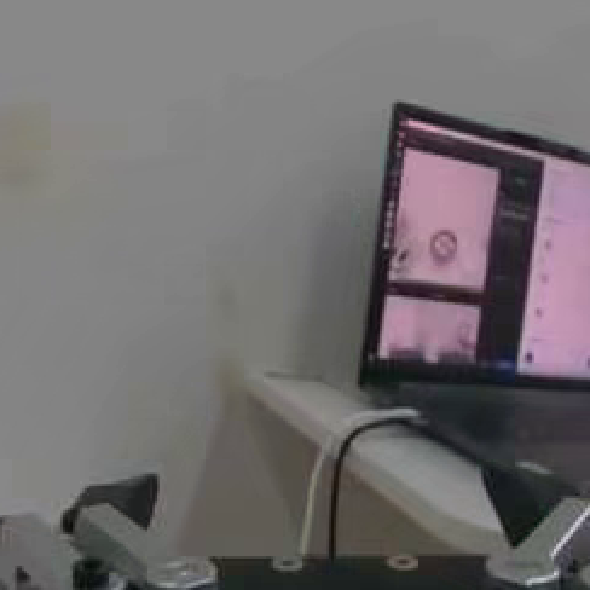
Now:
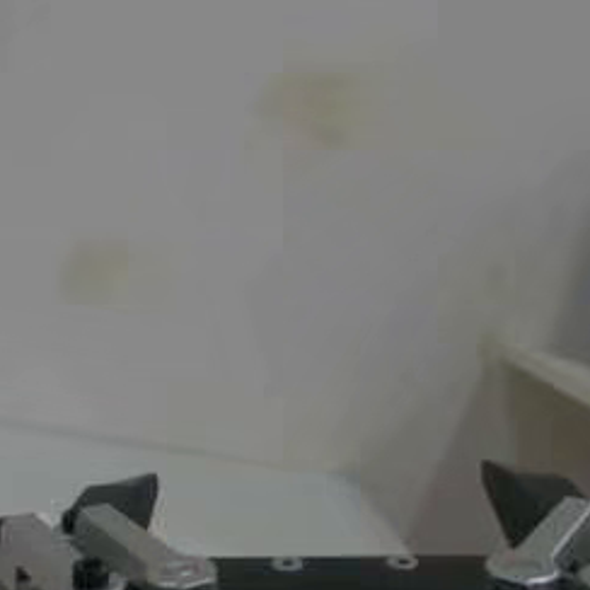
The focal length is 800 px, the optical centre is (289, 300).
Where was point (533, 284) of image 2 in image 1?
[265, 307]
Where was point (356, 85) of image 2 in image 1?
[45, 121]
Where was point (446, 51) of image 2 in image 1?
[141, 78]
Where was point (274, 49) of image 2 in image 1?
out of view
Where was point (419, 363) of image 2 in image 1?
[154, 402]
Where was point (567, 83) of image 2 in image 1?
[275, 101]
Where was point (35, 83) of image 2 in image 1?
out of view
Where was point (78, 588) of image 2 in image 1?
on the gripper
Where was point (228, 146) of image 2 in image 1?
out of view
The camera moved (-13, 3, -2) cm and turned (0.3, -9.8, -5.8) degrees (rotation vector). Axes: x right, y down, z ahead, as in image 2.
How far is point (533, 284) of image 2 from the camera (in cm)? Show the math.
Same point in image 1: (265, 307)
Lens distortion: small
With the camera's turn undone = (265, 307) rotated by (-0.3, 9.8, 5.8) degrees = (402, 316)
Disparity in x = 402 - 533 = -131 px
Pixels from centre = 402 - 289 = 113 px
Depth = (focal length * move right - pixels from centre * move ahead) / disparity = (800 * (-13) - 113 * (-2)) / (-131) = (-10400 - (-226)) / (-131) = -10174 / (-131) = 77.7 cm
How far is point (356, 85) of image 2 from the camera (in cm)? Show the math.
Same point in image 1: (45, 121)
Lens distortion: small
With the camera's turn undone = (45, 121) rotated by (-0.3, 9.8, 5.8) degrees = (207, 115)
Disparity in x = 207 - 356 = -149 px
Pixels from centre = 207 - 289 = -82 px
Depth = (focal length * move right - pixels from centre * move ahead) / disparity = (800 * (-13) - (-82) * (-2)) / (-149) = (-10400 - 164) / (-149) = -10564 / (-149) = 70.9 cm
